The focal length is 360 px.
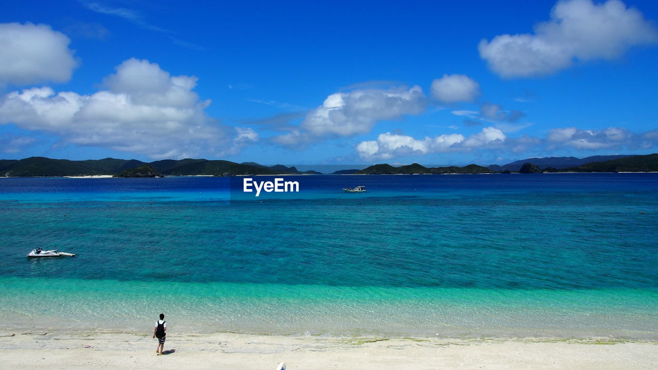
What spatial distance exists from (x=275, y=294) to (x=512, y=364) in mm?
13241

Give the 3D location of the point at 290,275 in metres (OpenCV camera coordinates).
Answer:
(-2.74, 6.41, 25.64)

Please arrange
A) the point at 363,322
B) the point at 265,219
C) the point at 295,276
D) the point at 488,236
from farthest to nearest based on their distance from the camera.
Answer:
the point at 265,219
the point at 488,236
the point at 295,276
the point at 363,322

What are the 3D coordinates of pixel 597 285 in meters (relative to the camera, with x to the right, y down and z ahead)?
(17.01, 6.38, 23.02)

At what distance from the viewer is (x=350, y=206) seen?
234 ft

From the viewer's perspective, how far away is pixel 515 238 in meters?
38.0

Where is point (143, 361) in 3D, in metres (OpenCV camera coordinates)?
(-6.83, 6.49, 13.34)

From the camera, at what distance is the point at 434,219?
5219 centimetres

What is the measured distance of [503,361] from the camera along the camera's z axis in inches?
531

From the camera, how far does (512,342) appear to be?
15375 millimetres

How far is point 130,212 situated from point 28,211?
18.4m

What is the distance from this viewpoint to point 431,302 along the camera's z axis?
20438 millimetres

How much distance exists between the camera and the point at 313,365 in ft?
42.5

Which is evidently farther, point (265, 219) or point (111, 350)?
point (265, 219)

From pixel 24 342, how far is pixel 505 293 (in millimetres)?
24148

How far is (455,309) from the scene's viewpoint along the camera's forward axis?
19438 mm

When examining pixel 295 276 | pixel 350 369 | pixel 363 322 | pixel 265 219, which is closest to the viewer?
pixel 350 369

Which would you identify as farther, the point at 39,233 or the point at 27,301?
the point at 39,233

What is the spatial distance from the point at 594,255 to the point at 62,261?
43.7 m

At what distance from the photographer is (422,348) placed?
48.1 feet

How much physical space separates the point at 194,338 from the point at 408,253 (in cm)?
2047

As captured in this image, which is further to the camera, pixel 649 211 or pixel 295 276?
pixel 649 211

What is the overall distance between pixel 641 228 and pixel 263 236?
44.1 metres
